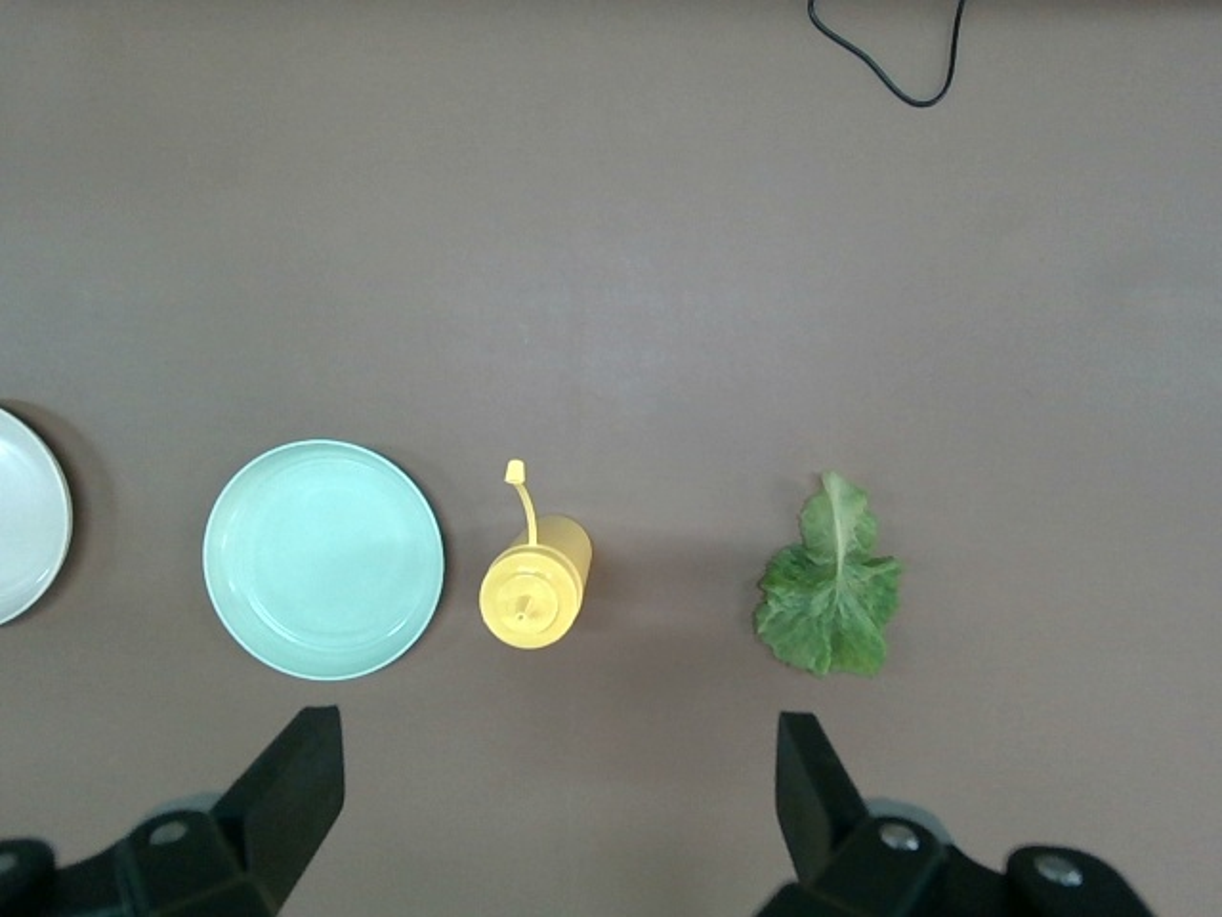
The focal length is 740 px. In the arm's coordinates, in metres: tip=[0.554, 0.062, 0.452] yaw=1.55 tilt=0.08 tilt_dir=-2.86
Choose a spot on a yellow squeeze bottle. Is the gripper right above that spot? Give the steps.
Yellow squeeze bottle: at (535, 593)
Where the gripper would land: (612, 513)
Error right in the image: about -0.042 m
Error up in the image: about -0.029 m
Image right, in the arm's axes = (cos(yaw), sin(yaw)) = (cos(1.55), sin(1.55)) = (0.021, 1.000)
Image up, in the arm's axes = (-sin(yaw), cos(yaw)) = (-1.000, 0.021)
Move = error right * image right + error up * image up = -0.042 * (0.021, 1.000) + (-0.029) * (-1.000, 0.021) = (0.028, -0.043) m
Target = tip + move = (0.554, 0.062) + (0.028, -0.043) = (0.582, 0.019) m
Distance to move = sqrt(0.028^2 + (-0.043)^2) = 0.051 m
Lined up (within 0.02 m)? 0.051 >= 0.02, so no
